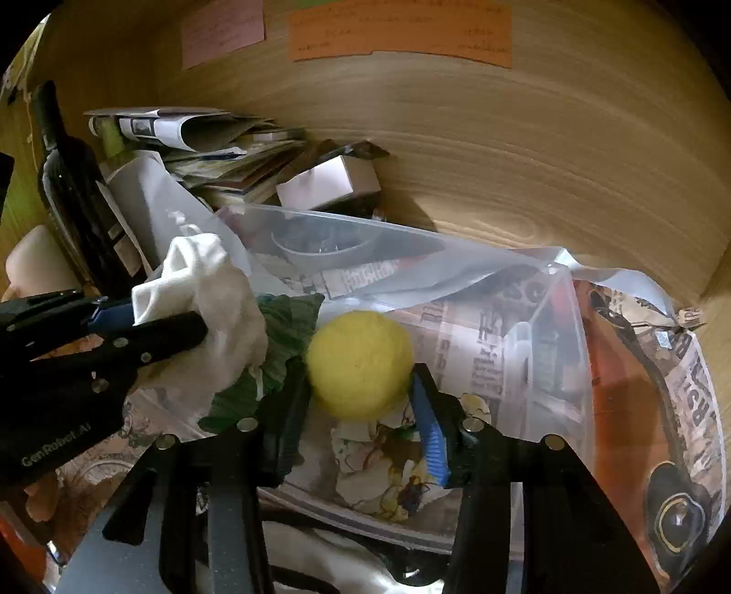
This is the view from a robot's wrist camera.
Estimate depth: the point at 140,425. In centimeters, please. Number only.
15.3
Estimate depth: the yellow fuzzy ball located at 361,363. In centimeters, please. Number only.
10.1
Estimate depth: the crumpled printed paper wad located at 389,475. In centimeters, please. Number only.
12.3
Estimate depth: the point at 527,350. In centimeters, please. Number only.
17.5
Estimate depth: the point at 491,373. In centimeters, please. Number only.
18.1
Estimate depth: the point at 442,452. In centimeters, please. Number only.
6.9
